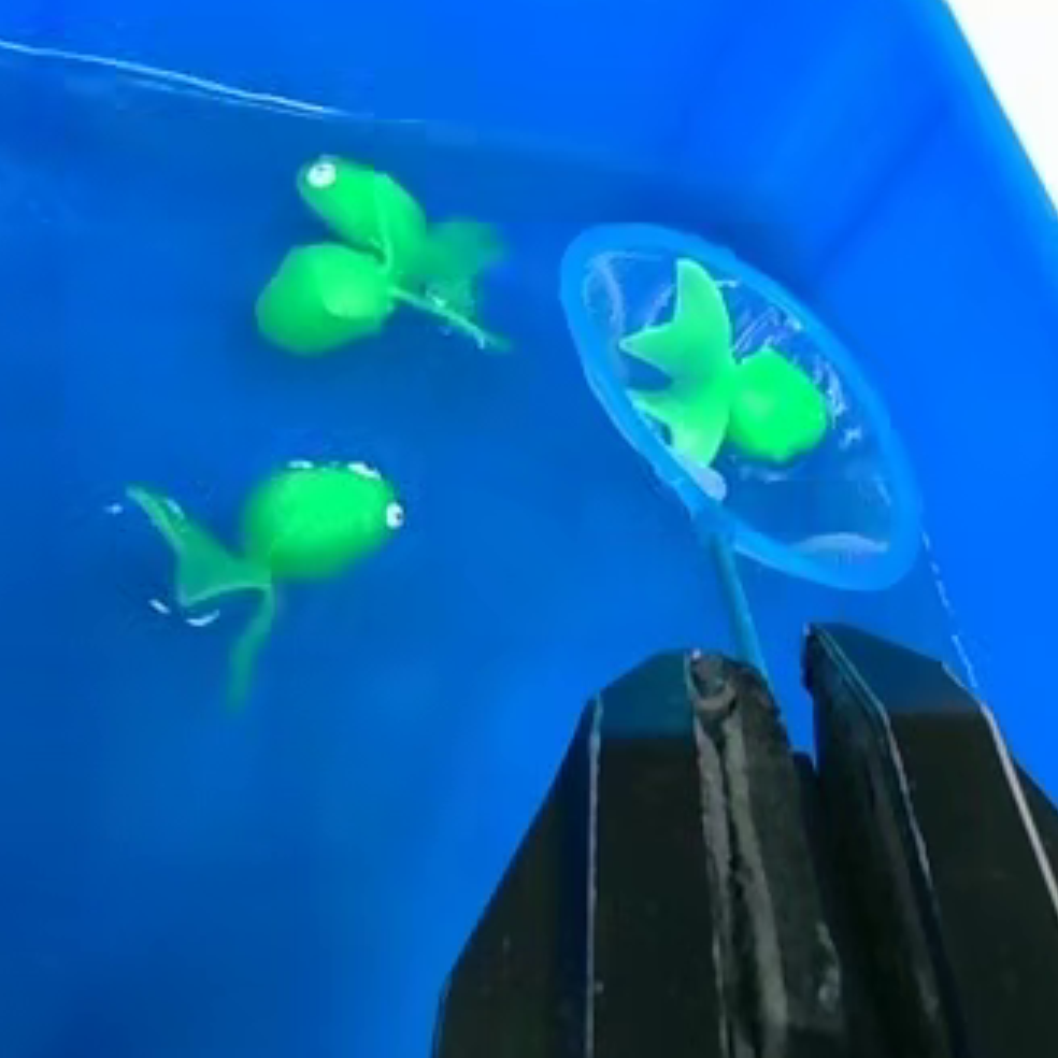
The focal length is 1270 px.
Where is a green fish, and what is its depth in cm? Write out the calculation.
Location: (314, 520)
Endpoints: (176, 599), (392, 491)
Size in the image = sqrt((392 - 176)^2 + (599 - 491)^2) = 241 px
True size: about 3.3 cm
Depth = focal length * true size / size in the image = 1270 * 3.3 / 241 = 17.4 cm
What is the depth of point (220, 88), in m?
0.217
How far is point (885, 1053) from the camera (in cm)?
6.2
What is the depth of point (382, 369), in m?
0.205
